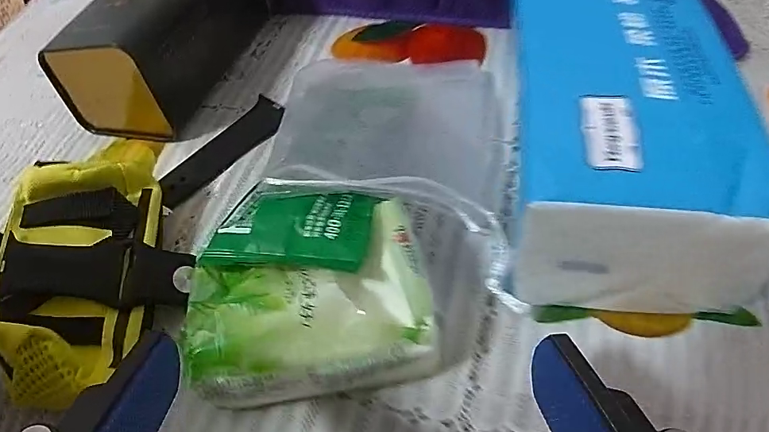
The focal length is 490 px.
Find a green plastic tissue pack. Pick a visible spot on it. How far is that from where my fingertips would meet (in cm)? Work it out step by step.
Where the fingertips would meet: pixel (360, 340), depth ≈ 12.9 cm
Green plastic tissue pack: pixel (268, 329), depth ≈ 13.1 cm
Ahead = object depth − fingertip depth = 13.1 − 12.9 = 0.2 cm
Right of the fingertips ≈ -2.5 cm
Down from the fingertips ≈ -0.2 cm
Distance = √(ahead² + right² + down²) = √(0.2² + (-2.5)² + (-0.2)²) = 2.5 cm
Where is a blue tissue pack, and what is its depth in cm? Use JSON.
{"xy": [653, 193], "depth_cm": 10.7}
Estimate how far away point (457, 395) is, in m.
0.139
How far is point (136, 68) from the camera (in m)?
0.196
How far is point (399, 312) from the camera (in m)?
0.129
